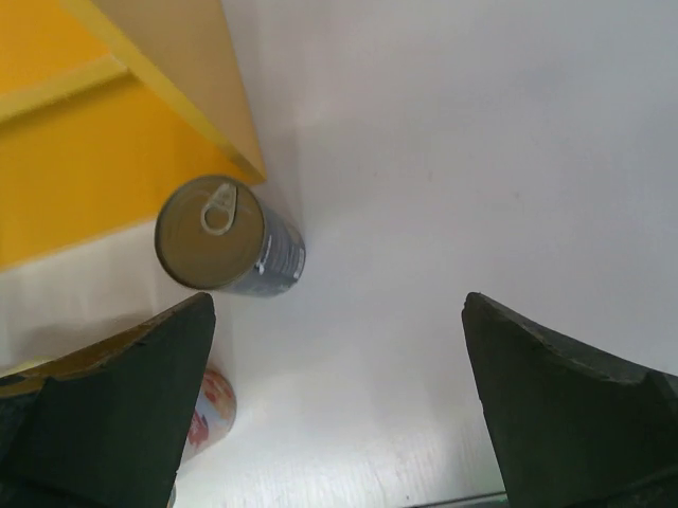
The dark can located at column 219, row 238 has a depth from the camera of 25.8 cm.
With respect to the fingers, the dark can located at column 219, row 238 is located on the left.
